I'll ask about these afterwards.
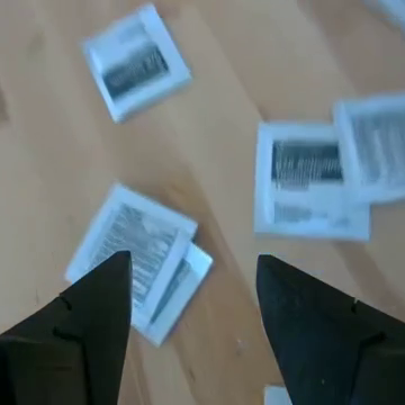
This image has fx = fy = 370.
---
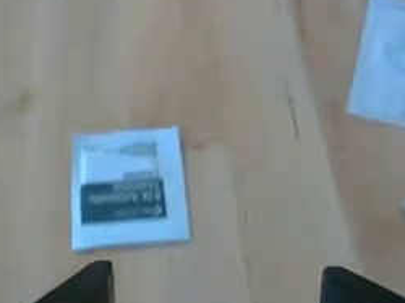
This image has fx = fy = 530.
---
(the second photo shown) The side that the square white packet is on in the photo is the left.
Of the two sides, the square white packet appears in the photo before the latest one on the left.
